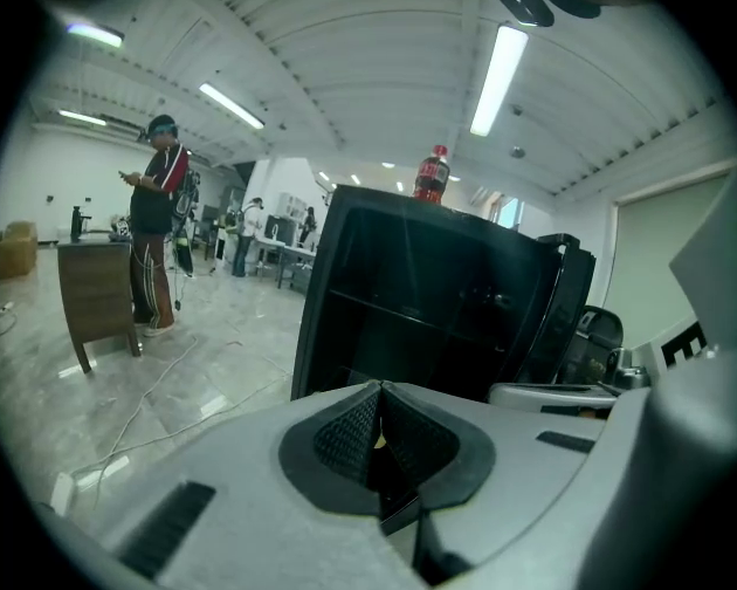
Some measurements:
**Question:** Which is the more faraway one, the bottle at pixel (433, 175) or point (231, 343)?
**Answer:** point (231, 343)

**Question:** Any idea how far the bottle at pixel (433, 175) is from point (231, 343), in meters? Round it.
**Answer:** 1.7

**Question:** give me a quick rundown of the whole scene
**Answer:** A grey gripper with dark textured jaws is in the foreground, facing a black open-fronted cabinet with a red-capped bottle of dark drink on top. To the left, a person in a cap and a dark and red top stands by a small brown table, looking at something in their hands. More people and white tables are further back in a bright, white-walled room.

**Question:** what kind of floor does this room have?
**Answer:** It's a shiny, light grey tiled floor with a marble-like look.

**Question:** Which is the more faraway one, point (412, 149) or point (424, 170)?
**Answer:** point (412, 149)

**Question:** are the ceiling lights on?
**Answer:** Yes, they're lit.

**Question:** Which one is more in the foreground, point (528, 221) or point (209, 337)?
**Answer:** point (209, 337)

